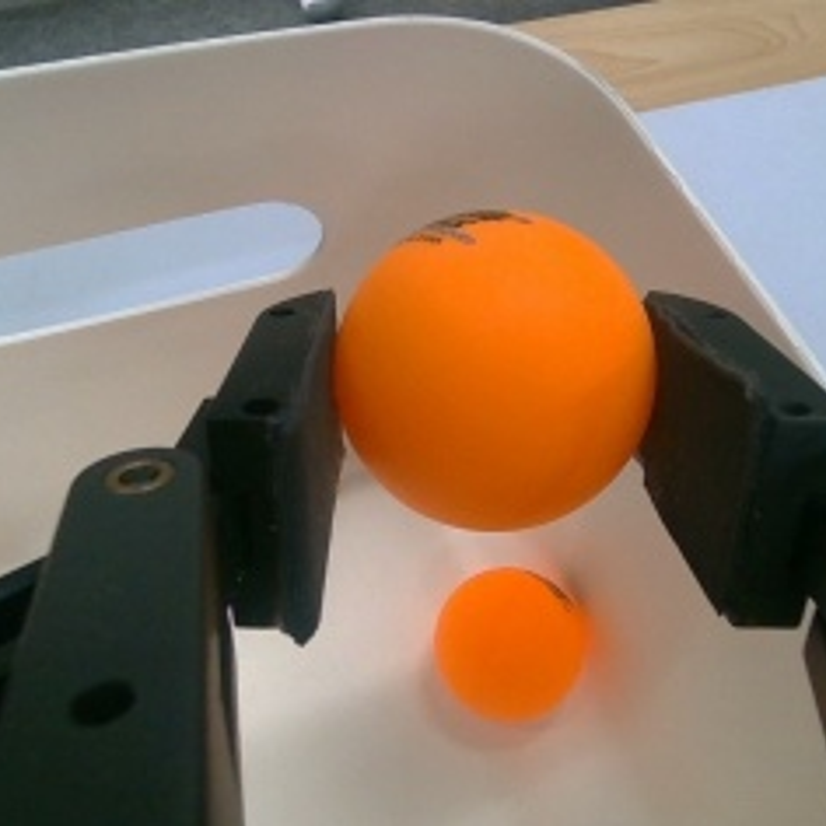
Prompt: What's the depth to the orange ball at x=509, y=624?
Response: About 8 in

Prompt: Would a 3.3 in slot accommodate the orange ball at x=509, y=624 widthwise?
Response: Yep

